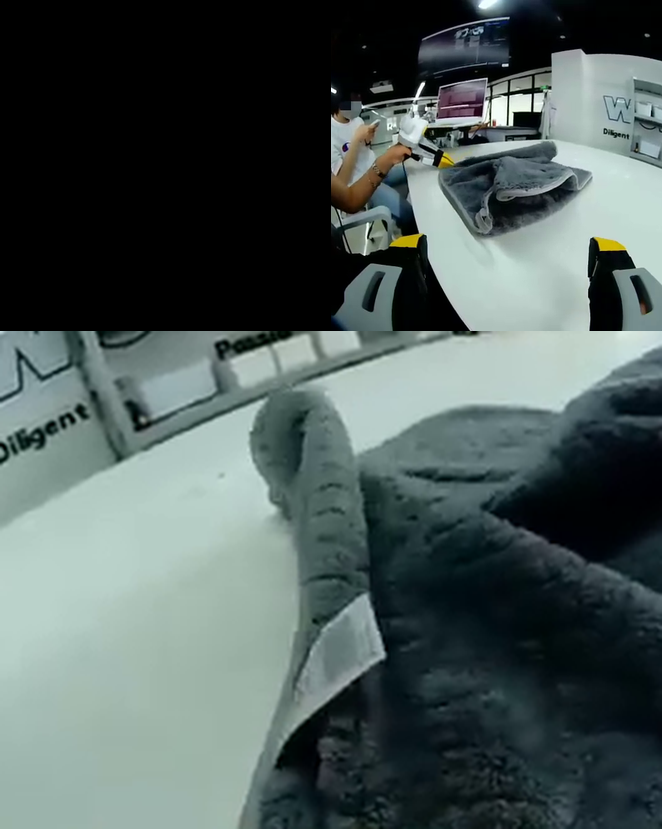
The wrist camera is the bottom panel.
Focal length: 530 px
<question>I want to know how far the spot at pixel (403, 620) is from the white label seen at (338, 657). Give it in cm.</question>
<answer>My estimate is 2.6cm.</answer>
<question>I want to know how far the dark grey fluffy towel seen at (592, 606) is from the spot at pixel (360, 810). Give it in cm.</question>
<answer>My estimate is 8.1cm.</answer>
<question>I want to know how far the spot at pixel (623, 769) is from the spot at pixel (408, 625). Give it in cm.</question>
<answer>My estimate is 7.7cm.</answer>
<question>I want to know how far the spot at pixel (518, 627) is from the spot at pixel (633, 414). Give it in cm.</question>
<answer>My estimate is 10.8cm.</answer>
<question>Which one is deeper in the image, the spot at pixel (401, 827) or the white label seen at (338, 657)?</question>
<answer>The white label seen at (338, 657), it's more distant.</answer>
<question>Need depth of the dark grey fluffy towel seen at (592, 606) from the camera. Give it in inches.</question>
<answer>The camera is 5.2in from the dark grey fluffy towel seen at (592, 606).</answer>
